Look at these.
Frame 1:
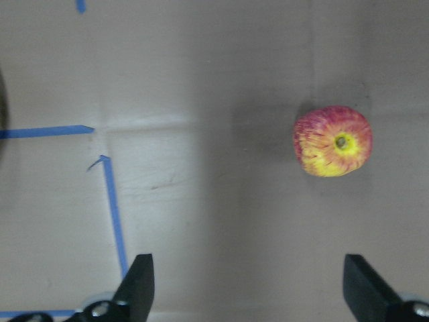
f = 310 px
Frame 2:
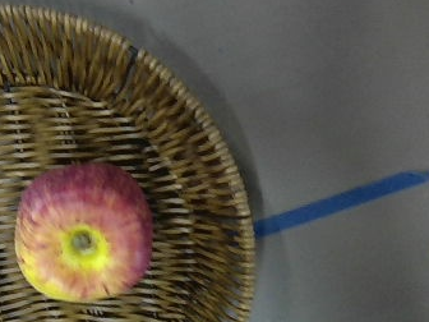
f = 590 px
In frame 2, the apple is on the left.
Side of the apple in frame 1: right.
